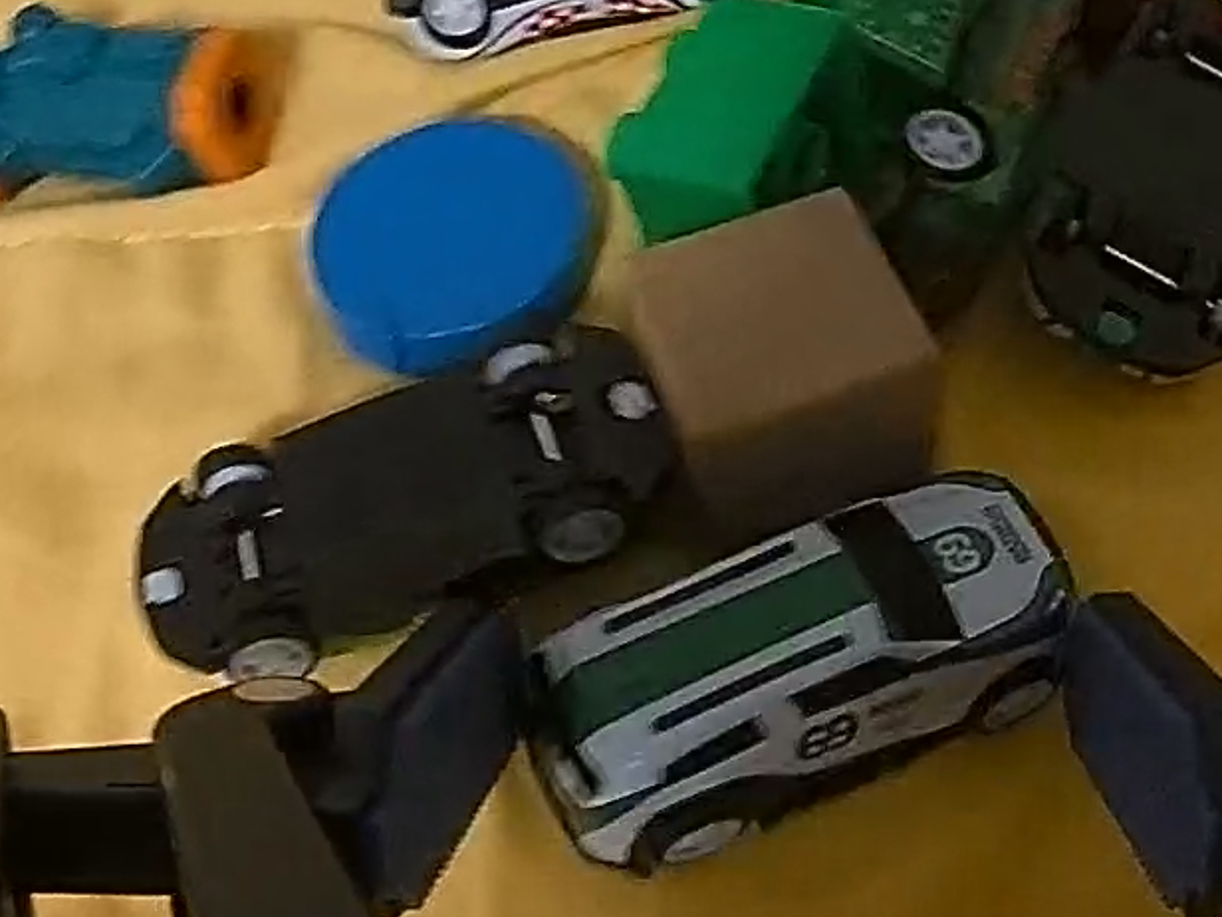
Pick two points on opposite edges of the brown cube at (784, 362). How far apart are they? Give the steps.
True size ~ 3.0 cm
Edges: (666, 414), (914, 306)
Size in pixels = sqrt((914 - 666)**2 + (414 - 306)**2) = 270 px
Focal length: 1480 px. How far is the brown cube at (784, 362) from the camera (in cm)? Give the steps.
Depth = focal length * true size / size in pixels = 1480 * 3.0 / 270 = 16.4 cm
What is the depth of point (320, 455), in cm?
16.8
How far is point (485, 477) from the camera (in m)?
0.17
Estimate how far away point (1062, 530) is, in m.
0.18
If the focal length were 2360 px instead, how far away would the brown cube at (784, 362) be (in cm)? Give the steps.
Depth = focal length * true size / size in pixels = 2360 * 3.0 / 270 = 26.2 cm
